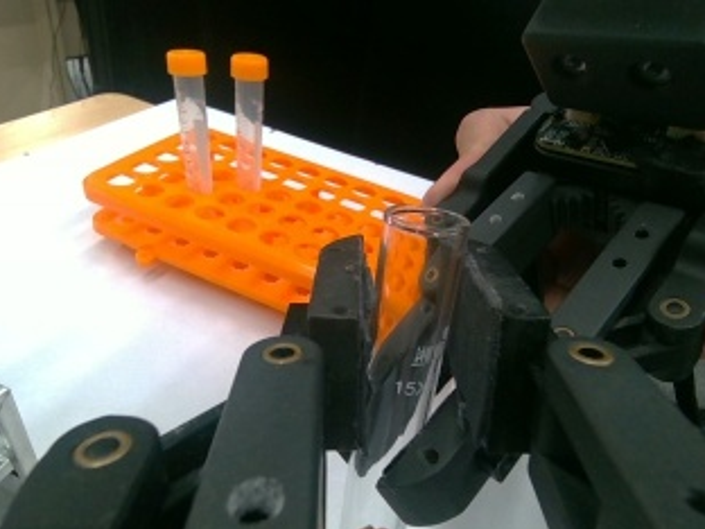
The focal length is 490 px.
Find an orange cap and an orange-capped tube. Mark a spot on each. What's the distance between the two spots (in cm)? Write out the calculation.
Orange cap: pixel (186, 59), depth ≈ 27.3 cm
Orange-capped tube: pixel (249, 62), depth ≈ 28.2 cm
Difference in the image plane ≈ 3.3 cm
Depth difference = 28.2 - 27.3 = 0.9 cm
Distance = √(difference in the image plane² + depth difference²) = √(3.3² + 0.9²) = 3.4 cm
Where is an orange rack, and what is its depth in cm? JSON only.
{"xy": [242, 238], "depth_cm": 28.3}
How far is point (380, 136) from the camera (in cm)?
113.6
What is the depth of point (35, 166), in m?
0.40
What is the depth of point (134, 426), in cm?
6.0
